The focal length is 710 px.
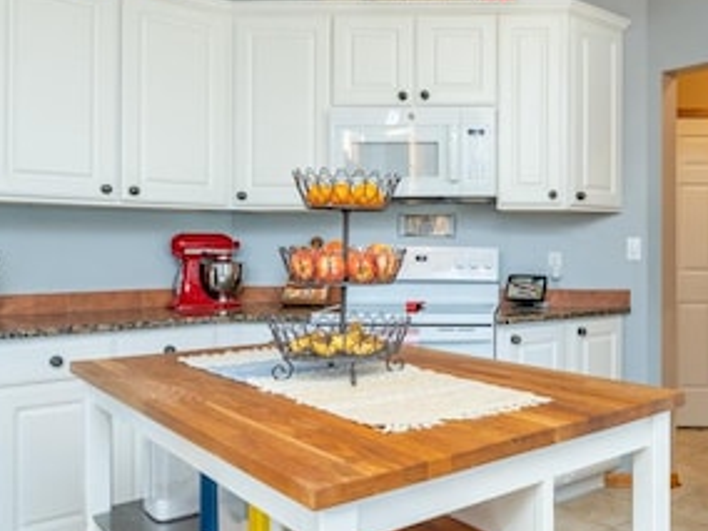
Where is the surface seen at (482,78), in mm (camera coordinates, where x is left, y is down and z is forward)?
(-615, -879, 3295)

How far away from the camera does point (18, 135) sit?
3.08m

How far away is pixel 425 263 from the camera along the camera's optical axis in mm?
3622

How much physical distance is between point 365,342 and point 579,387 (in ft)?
1.51

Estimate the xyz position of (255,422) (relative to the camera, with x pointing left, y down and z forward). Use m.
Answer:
(0.15, 0.26, 1.24)

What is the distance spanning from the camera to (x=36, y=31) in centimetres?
309

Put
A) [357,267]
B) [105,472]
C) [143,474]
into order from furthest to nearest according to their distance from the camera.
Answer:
[143,474]
[105,472]
[357,267]

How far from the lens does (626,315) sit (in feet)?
11.2

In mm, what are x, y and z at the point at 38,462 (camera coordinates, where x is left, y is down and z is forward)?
(1063, 693, 2838)

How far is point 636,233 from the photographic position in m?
3.45

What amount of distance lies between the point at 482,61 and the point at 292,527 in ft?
8.99

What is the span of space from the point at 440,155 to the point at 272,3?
1.05 metres

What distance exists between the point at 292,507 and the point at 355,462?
98 mm

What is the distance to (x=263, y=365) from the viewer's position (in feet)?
5.84

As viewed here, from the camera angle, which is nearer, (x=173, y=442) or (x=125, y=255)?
(x=173, y=442)

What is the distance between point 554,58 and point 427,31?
61 centimetres

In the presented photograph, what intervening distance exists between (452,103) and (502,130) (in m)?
0.27

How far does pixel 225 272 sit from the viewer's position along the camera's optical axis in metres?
3.48

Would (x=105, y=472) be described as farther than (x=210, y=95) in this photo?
No

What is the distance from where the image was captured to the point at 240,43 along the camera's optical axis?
3554mm

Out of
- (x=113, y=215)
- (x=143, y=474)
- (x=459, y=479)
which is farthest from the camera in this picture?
(x=113, y=215)

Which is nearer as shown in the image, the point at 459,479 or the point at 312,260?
the point at 459,479

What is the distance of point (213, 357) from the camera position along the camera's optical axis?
1932 mm
